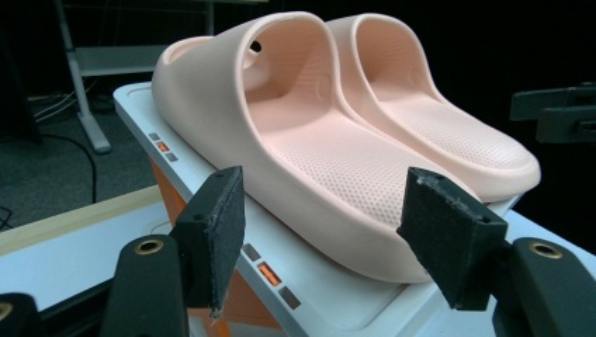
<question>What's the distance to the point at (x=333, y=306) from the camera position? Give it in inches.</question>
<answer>4.7 in.</answer>
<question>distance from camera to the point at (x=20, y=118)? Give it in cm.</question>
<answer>122.9 cm.</answer>
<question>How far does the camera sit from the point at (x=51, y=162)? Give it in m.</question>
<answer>1.394 m.</answer>
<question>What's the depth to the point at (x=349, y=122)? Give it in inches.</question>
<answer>7.5 in.</answer>
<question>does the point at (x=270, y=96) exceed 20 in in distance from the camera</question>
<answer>No.</answer>
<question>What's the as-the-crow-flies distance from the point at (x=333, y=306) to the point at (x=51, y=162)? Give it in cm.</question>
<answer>171.9 cm.</answer>
